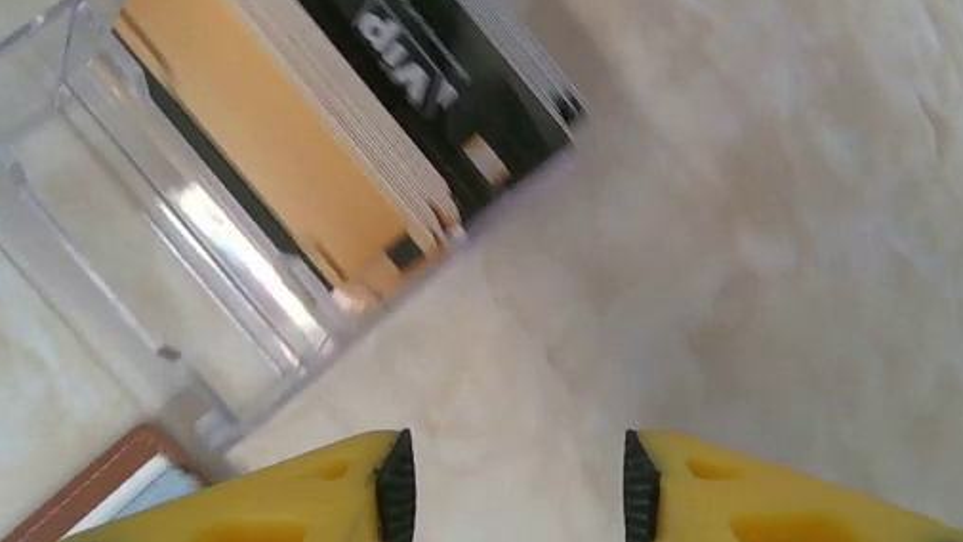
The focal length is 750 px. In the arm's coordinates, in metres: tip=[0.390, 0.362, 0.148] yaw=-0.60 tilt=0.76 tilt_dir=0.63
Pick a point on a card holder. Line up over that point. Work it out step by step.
Card holder: pixel (88, 510)
Spot straight below the gripper: (375, 419)
Gap right in the image ≈ -0.072 m
Gap up in the image ≈ -0.020 m
Image right, in the arm's axes = (cos(yaw), sin(yaw)) = (cos(-0.60), sin(-0.60)) = (0.825, -0.565)
Image up, in the arm's axes = (-sin(yaw), cos(yaw)) = (0.565, 0.825)
Move = gap right × image right + gap up × image up = -0.072 × (0.825, -0.565) + (-0.020) × (0.565, 0.825) = (-0.071, 0.024) m
Target = tip + move = (0.390, 0.362) + (-0.071, 0.024) = (0.319, 0.386) m
Length of the move = √((-0.071)² + 0.024²) = 0.075 m
Lined up before moving (within 0.02 m)? 0.075 ≥ 0.02, so no
